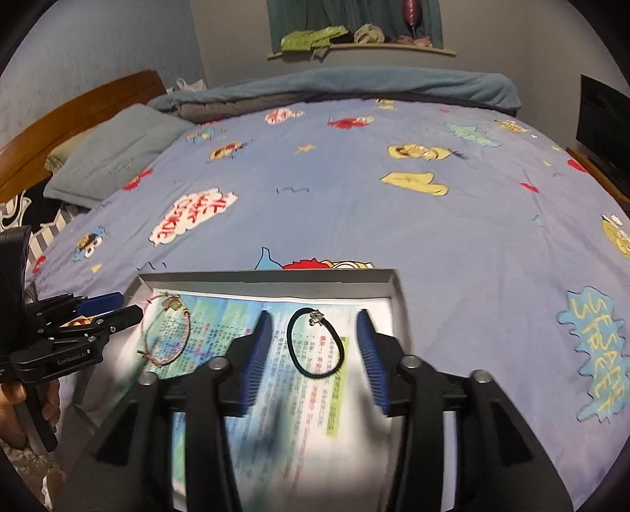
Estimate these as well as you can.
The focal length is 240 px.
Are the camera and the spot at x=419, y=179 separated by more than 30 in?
no
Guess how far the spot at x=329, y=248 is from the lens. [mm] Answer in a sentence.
From the lens, the spot at x=329, y=248 is about 258 mm away.
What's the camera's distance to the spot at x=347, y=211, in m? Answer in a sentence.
From the lens, the spot at x=347, y=211 is about 0.299 m away.
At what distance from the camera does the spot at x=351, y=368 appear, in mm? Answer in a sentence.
The spot at x=351, y=368 is at a depth of 159 mm.
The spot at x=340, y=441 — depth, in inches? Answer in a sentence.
The z-distance from the camera to the spot at x=340, y=441 is 4.8 in.
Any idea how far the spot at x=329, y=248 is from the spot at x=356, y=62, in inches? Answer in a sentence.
Measured in 3D, the distance from the spot at x=329, y=248 to the spot at x=356, y=62 is 81.4 in.
